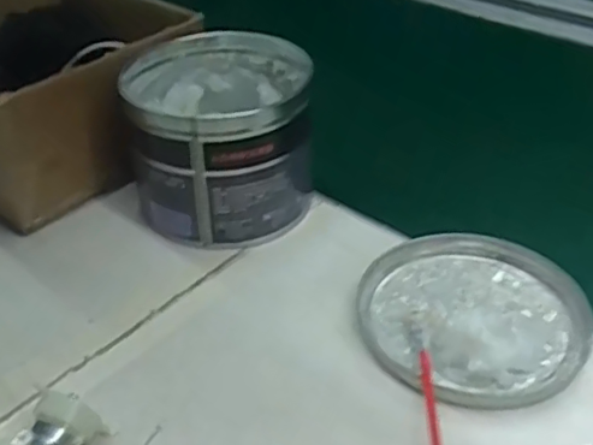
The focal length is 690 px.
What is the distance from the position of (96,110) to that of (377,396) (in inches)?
10.35

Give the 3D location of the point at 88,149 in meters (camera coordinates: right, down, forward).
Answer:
(-0.146, -0.051, 0.480)

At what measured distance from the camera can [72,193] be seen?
49.0 centimetres

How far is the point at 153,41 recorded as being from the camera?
48.4 cm

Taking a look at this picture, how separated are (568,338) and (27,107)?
0.36 metres

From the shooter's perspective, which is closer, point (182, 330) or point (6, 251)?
point (182, 330)

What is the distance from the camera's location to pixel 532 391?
0.37m

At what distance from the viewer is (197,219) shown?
1.482ft

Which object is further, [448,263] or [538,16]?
[538,16]

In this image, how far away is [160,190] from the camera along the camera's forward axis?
1.528 feet

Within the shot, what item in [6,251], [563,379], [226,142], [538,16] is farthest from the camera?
[538,16]

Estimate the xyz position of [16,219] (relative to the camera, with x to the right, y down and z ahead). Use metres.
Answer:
(-0.193, -0.002, 0.468)

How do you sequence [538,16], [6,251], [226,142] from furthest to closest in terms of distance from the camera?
[538,16] > [6,251] > [226,142]

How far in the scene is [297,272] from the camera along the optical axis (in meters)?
0.45

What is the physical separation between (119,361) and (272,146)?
0.16m

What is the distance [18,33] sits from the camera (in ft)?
2.03

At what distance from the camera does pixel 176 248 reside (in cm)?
46.4

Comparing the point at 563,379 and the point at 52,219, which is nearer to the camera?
the point at 563,379

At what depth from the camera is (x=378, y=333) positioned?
409 millimetres

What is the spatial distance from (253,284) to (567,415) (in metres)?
0.19

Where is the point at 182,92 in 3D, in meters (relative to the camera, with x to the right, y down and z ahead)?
(-0.087, -0.100, 0.526)

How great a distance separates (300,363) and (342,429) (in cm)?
5.0

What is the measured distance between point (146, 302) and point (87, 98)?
0.14m
